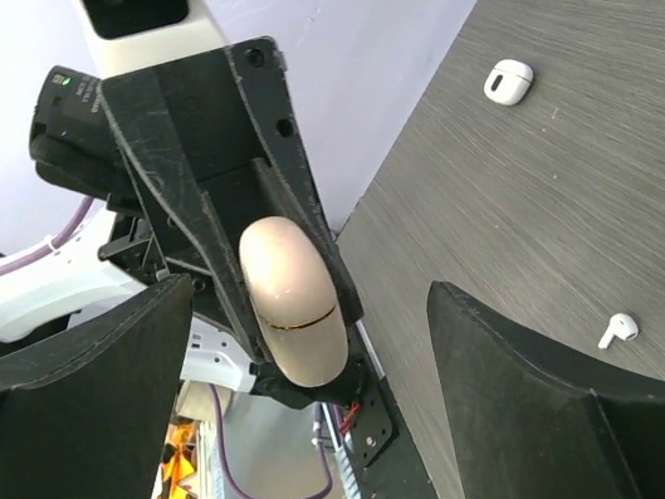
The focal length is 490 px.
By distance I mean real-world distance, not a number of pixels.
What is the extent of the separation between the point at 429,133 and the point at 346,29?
0.195 m

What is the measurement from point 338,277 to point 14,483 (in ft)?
0.351

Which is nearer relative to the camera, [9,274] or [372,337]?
[9,274]

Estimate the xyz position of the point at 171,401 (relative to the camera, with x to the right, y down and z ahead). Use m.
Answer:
(-0.042, 0.040, 0.130)

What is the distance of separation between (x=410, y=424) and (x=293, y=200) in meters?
0.408

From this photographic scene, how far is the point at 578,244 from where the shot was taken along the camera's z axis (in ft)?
1.329

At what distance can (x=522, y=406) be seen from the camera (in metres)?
0.084

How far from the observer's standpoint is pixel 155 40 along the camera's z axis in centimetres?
20.0

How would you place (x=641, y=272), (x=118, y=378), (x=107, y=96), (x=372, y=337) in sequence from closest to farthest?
(x=118, y=378) < (x=107, y=96) < (x=641, y=272) < (x=372, y=337)

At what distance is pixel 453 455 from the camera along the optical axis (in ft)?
1.506

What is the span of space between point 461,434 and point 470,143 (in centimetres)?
48.8

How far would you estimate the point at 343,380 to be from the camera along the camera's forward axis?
583 millimetres

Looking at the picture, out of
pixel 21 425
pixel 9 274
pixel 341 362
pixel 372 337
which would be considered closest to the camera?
pixel 21 425

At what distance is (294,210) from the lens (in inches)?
6.82

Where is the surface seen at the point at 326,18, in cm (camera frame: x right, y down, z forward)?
(-0.9, -31.9, 66.4)

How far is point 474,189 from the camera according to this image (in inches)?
21.04

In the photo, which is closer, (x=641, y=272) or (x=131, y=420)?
(x=131, y=420)

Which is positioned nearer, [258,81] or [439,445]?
[258,81]

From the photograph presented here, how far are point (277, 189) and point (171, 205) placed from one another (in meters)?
0.038

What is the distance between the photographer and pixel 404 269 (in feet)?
1.984

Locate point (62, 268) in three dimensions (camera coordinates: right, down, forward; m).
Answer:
(-0.206, 0.014, 0.367)

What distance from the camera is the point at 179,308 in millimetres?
135

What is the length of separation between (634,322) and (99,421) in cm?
36.1
